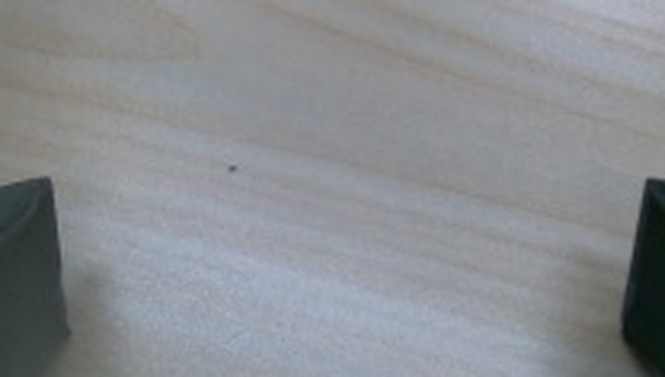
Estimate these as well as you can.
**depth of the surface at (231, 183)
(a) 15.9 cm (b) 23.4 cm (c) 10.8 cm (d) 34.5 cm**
(c) 10.8 cm

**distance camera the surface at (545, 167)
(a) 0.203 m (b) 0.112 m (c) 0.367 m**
(b) 0.112 m

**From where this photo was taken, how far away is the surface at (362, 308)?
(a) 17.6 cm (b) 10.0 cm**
(b) 10.0 cm

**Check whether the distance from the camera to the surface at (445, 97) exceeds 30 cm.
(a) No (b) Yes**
(a) No

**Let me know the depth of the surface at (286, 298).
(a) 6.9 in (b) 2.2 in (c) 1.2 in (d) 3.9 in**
(d) 3.9 in

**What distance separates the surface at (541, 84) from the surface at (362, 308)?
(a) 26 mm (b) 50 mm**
(b) 50 mm

